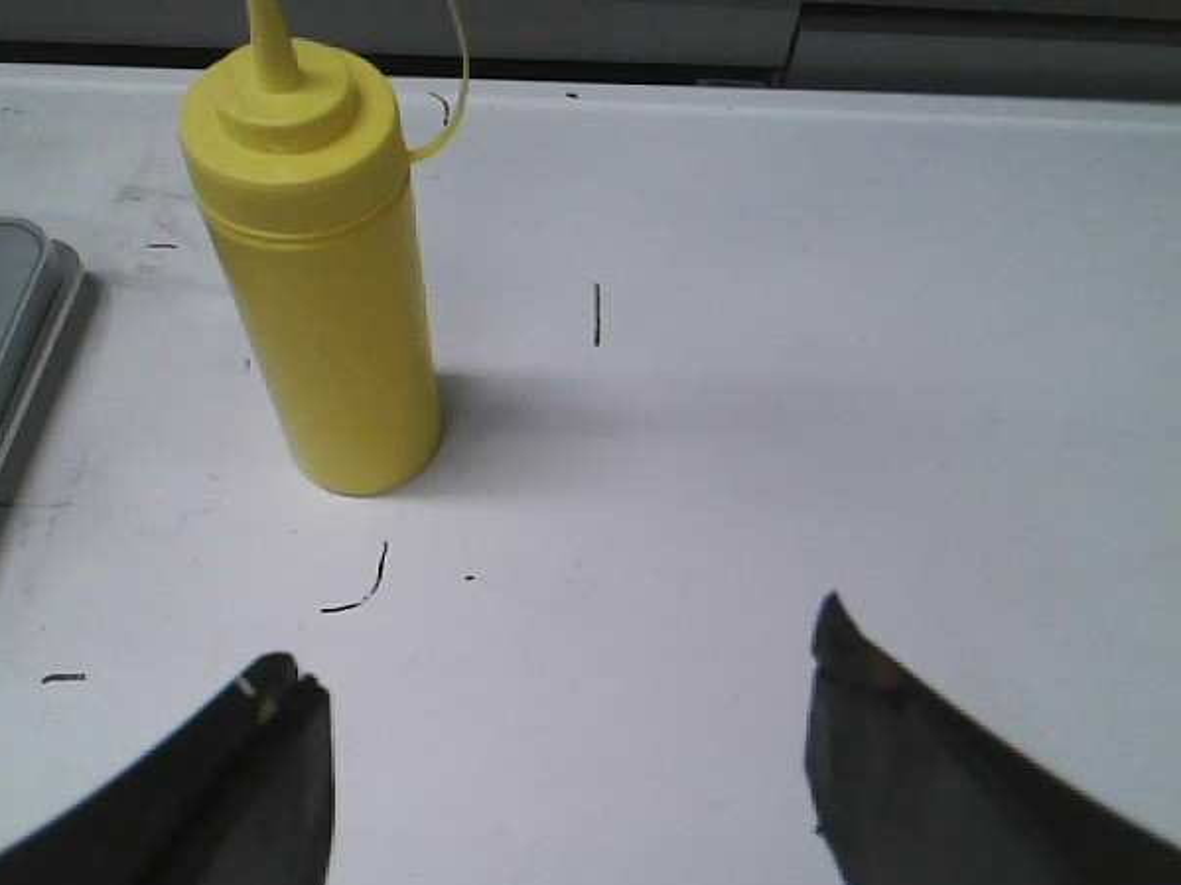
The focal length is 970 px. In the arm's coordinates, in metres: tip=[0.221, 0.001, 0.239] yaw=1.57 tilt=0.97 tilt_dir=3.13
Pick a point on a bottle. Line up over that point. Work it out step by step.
Bottle: at (294, 146)
Spot straight below the gripper: below the picture
Offset right in the picture ≈ -0.068 m
Offset up in the picture ≈ 0.174 m
Picture right, in the arm's axes = (cos(yaw), sin(yaw)) = (cos(1.57), sin(1.57)) = (0.001, 1.000)
Picture up, in the arm's axes = (-sin(yaw), cos(yaw)) = (-1.000, 0.001)
Move = offset right × picture right + offset up × picture up = -0.068 × (0.001, 1.000) + 0.174 × (-1.000, 0.001) = (-0.174, -0.068) m
Goal = tip + move = (0.221, 0.001) + (-0.174, -0.068) = (0.047, -0.067) m
Distance to move = √((-0.174)² + (-0.068)²) = 0.187 m
Lined up to begin with (within 0.02 m)? 0.187 ≥ 0.02, so no
